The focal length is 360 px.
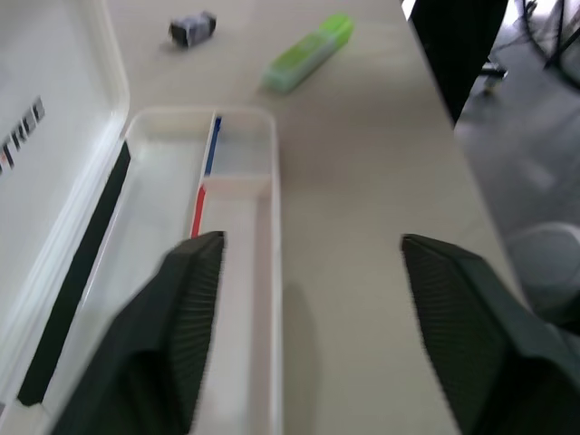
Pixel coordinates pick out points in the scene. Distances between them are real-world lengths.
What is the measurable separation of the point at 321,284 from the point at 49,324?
0.108 metres

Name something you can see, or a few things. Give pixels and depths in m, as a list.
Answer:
- green highlighter (307, 53): 0.286 m

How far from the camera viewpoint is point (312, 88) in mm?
272

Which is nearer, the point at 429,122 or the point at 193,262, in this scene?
the point at 193,262

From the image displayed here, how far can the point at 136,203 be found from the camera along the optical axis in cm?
18.5

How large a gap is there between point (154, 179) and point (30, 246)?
7.5 cm

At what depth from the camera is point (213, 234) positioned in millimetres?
107

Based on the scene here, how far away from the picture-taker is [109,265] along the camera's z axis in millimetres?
161

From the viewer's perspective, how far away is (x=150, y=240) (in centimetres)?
17.1

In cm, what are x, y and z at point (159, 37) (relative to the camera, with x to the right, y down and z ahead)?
(-11.7, -16.4, 31.9)

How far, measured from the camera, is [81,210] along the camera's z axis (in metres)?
0.159

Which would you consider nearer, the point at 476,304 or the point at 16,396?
the point at 476,304

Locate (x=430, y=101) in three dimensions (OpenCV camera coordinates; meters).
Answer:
(0.106, -0.089, 0.267)

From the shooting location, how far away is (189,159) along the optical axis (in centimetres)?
20.9

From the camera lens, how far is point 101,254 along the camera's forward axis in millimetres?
164

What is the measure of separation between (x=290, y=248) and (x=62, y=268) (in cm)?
9.7

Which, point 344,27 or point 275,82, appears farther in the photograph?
point 344,27

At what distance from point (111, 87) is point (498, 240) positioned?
22.1 cm
